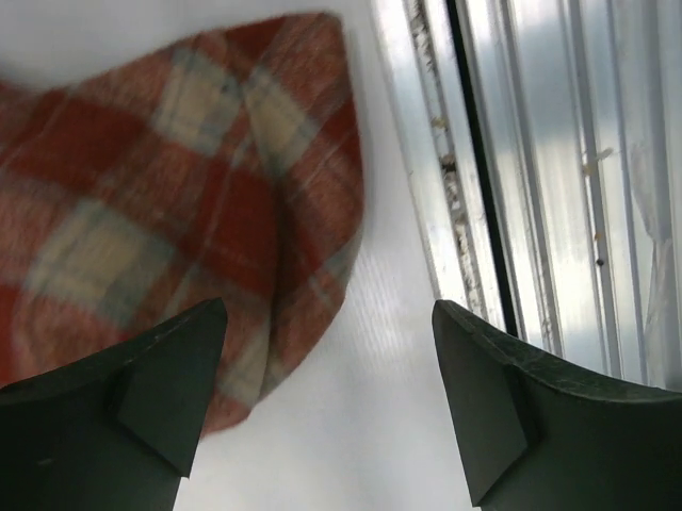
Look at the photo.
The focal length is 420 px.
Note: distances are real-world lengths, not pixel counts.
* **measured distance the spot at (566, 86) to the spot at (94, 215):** 21.8 cm
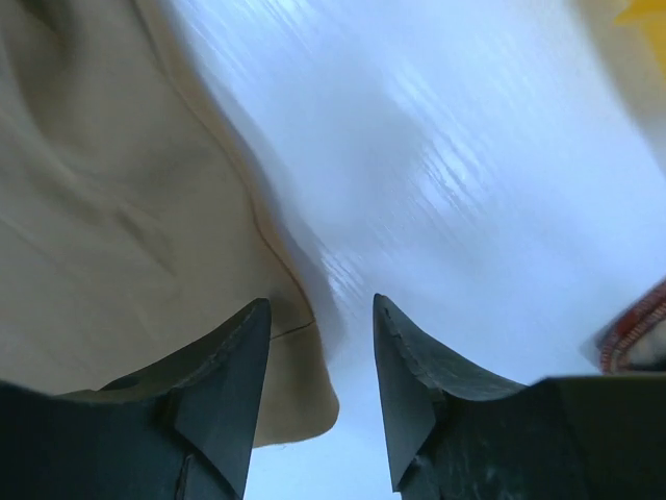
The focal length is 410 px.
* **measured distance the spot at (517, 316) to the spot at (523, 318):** 0.3 cm
